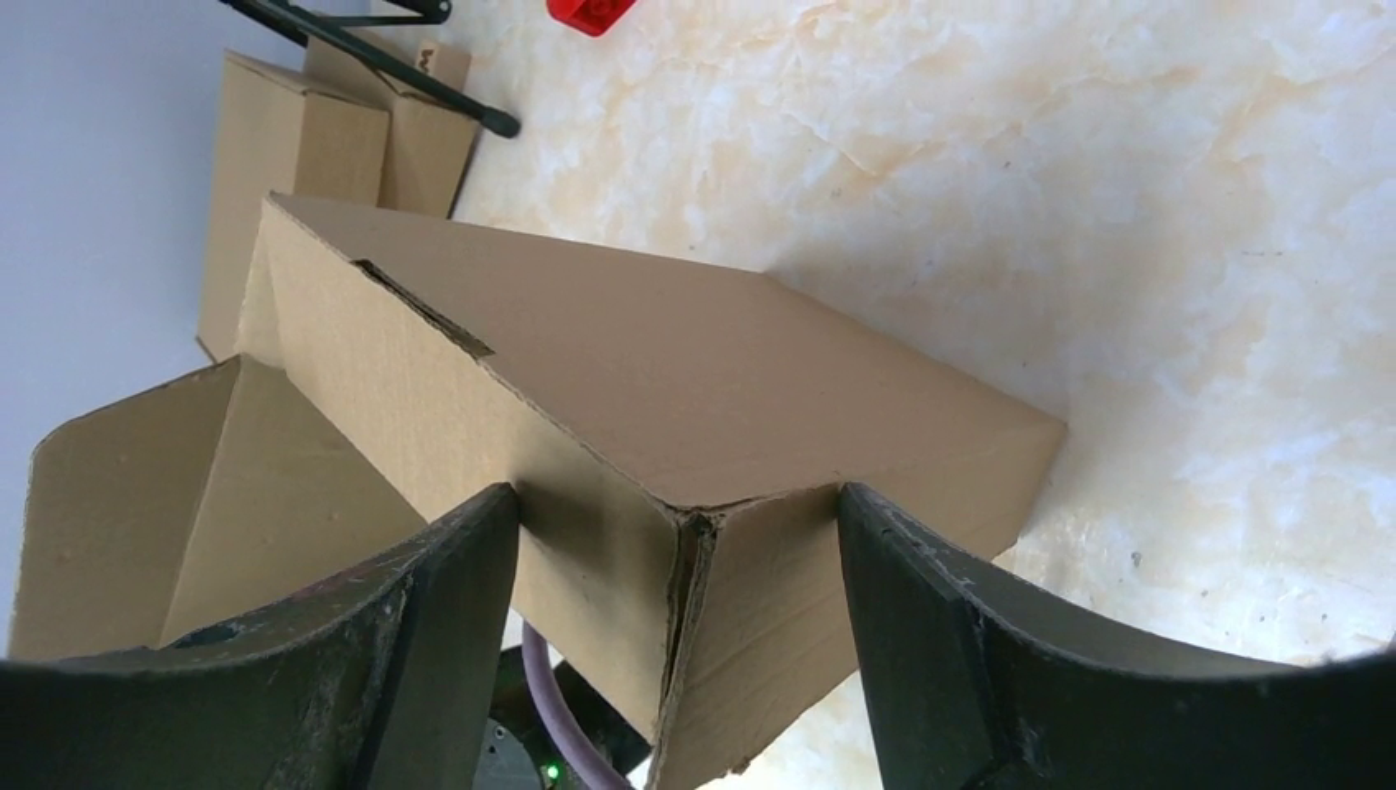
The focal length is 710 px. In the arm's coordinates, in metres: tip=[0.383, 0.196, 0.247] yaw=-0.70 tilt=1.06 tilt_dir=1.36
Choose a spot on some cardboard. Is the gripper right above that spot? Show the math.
Cardboard: pixel (632, 382)
Going straight down, the gripper lands at: (679, 497)
Gap right in the image: about -0.014 m
Gap up in the image: about 0.025 m
Image right, in the arm's axes = (cos(yaw), sin(yaw)) = (cos(-0.70), sin(-0.70)) = (0.765, -0.644)
Image up, in the arm's axes = (-sin(yaw), cos(yaw)) = (0.644, 0.765)
Move = gap right * image right + gap up * image up = -0.014 * (0.765, -0.644) + 0.025 * (0.644, 0.765) = (0.005, 0.028) m
New position = tip + move = (0.383, 0.196) + (0.005, 0.028) = (0.388, 0.224) m
Length of the move = sqrt(0.005^2 + 0.028^2) = 0.028 m
Lined up (within 0.02 m)? 0.028 >= 0.02, so no
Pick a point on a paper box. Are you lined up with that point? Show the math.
Paper box: pixel (211, 501)
Going straight down, the gripper lands at: (679, 497)
Gap right in the image: about -0.207 m
Gap up in the image: about -0.018 m
Image right, in the arm's axes = (cos(yaw), sin(yaw)) = (cos(-0.70), sin(-0.70)) = (0.765, -0.644)
Image up, in the arm's axes = (-sin(yaw), cos(yaw)) = (0.644, 0.765)
Move = gap right * image right + gap up * image up = -0.207 * (0.765, -0.644) + (-0.018) * (0.644, 0.765) = (-0.170, 0.120) m
New position = tip + move = (0.383, 0.196) + (-0.170, 0.120) = (0.213, 0.316) m
Length of the move = sqrt((-0.170)^2 + 0.120^2) = 0.208 m
Lined up (within 0.02 m)? 0.208 >= 0.02, so no
